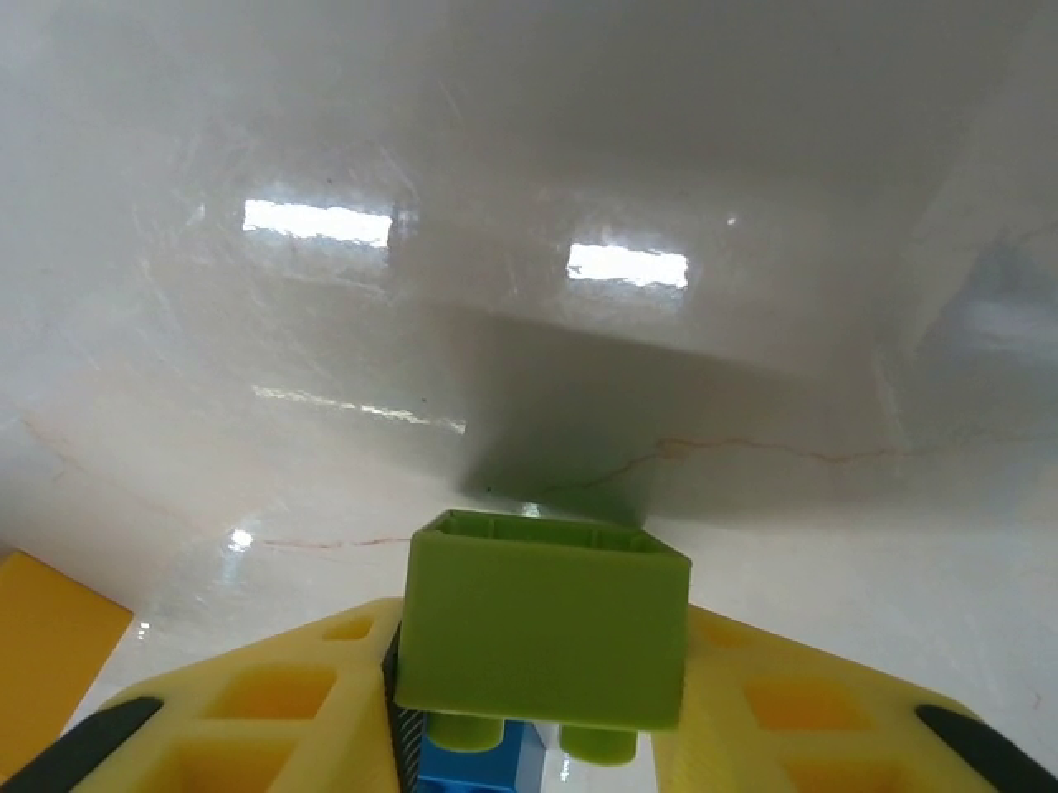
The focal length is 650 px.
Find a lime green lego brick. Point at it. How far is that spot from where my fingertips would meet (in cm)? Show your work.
Where the fingertips would meet: pixel (535, 628), depth ≈ 9.4 cm
Lime green lego brick: pixel (546, 620), depth ≈ 7.2 cm
Ahead = object depth − fingertip depth = 7.2 − 9.4 = -2.2 cm
Right of the fingertips ≈ 0.1 cm
Down from the fingertips ≈ -0.9 cm
Straight-line distance = √(ahead² + right² + down²) = √((-2.2)² + 0.1² + (-0.9)²) = 2.4 cm
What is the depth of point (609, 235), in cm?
6.7
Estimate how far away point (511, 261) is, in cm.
7.1
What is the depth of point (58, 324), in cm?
9.1
